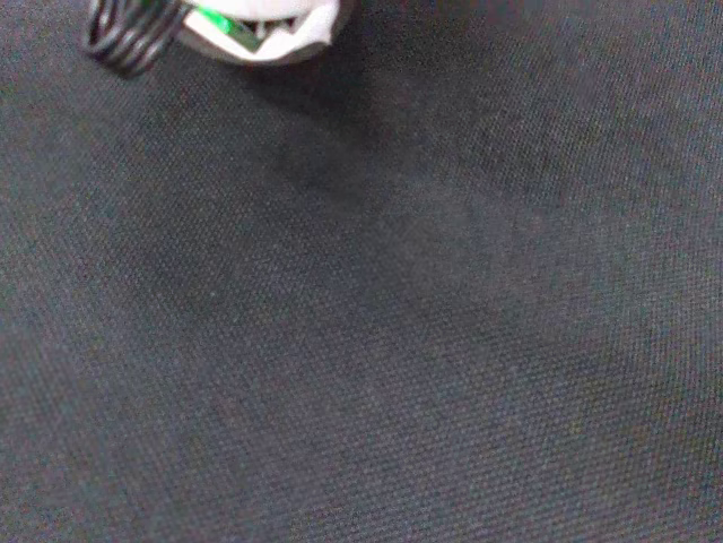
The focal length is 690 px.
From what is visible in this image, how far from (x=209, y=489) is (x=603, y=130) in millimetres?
85

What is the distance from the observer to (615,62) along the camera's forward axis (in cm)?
12.6

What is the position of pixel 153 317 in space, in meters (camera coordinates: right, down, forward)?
(-0.028, 0.006, 0.092)

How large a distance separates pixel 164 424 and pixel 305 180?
4.2cm

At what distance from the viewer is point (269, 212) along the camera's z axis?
4.03 inches

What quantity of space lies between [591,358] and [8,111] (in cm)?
9.3

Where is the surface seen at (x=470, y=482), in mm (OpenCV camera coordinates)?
(13, 27, 88)

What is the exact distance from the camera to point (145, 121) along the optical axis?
0.107 metres

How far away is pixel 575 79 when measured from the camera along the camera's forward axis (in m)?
0.123

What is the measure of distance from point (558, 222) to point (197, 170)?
5.6 centimetres

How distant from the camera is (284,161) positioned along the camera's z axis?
107mm

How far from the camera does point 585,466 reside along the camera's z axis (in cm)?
9.0

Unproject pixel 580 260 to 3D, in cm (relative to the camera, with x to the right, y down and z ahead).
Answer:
(3.3, -0.2, 10.5)

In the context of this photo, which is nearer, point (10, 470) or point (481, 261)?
point (10, 470)

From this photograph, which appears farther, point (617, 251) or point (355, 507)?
point (617, 251)

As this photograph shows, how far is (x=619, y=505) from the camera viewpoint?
3.49 inches

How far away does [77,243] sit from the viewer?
9.6 cm

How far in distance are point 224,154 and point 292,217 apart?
0.015 metres

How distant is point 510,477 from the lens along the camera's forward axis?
88 mm

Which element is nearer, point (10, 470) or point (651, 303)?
point (10, 470)
